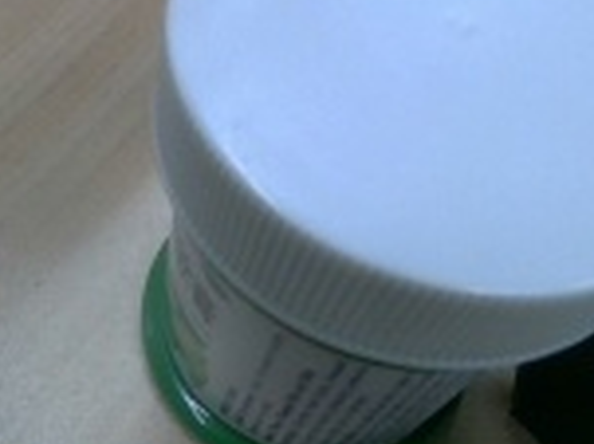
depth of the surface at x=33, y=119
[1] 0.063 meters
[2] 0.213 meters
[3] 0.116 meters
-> 3
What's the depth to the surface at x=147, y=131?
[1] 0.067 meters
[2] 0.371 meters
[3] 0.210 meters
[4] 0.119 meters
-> 4
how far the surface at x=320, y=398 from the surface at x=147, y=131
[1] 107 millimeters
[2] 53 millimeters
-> 2
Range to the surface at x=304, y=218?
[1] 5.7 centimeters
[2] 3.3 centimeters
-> 1
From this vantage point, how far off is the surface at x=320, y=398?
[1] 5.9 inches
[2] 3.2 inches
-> 2
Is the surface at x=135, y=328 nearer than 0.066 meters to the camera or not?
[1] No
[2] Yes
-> 1
